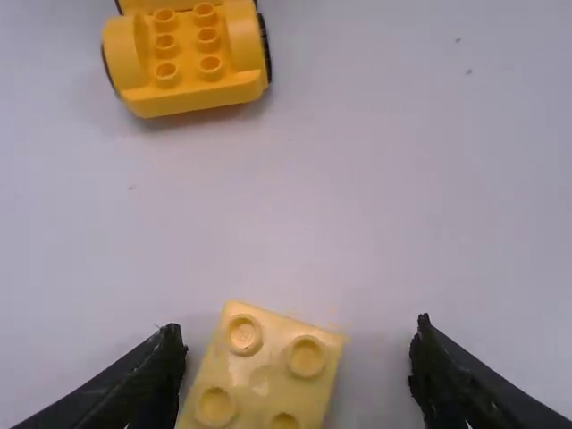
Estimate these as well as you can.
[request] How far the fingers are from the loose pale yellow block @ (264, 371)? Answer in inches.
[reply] 0.6 in
